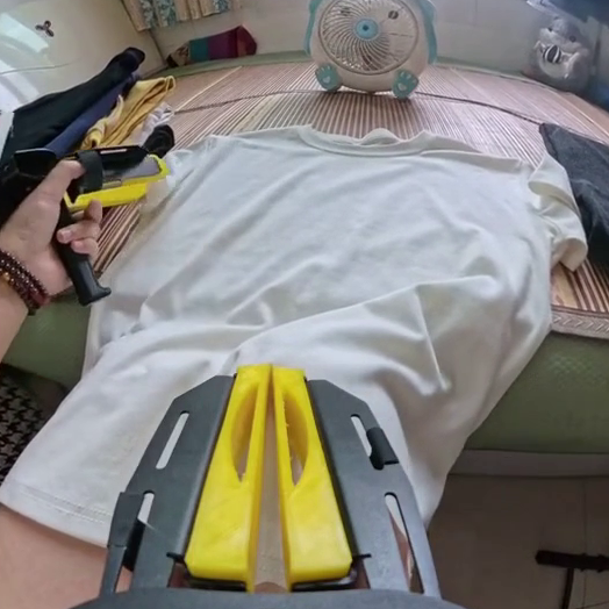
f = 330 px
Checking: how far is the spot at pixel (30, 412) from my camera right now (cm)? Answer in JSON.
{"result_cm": 46.7}
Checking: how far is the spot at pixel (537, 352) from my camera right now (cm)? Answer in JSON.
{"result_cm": 26.6}
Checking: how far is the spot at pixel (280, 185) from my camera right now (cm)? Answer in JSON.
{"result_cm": 44.2}
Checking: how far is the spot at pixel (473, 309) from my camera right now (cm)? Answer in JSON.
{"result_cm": 27.1}
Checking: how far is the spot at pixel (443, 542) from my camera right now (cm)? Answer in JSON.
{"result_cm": 54.4}
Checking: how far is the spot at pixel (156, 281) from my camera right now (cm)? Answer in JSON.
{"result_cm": 33.7}
